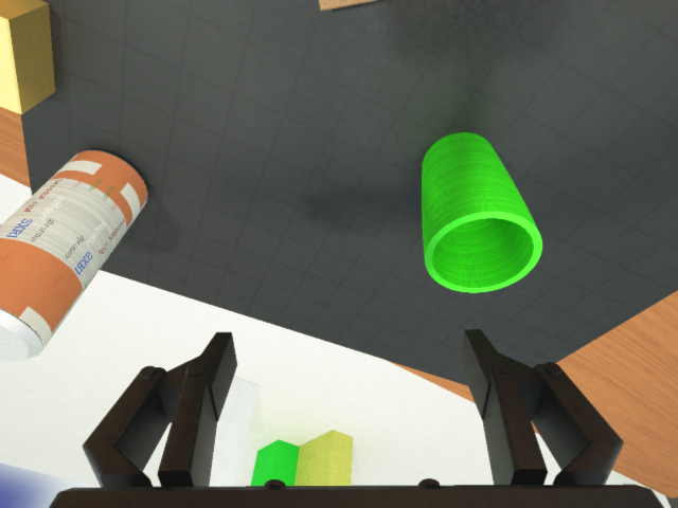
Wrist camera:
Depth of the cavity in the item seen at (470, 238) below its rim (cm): 7.9
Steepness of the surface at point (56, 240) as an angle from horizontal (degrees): 90
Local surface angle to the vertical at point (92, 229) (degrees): 0
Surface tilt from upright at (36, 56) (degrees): 0
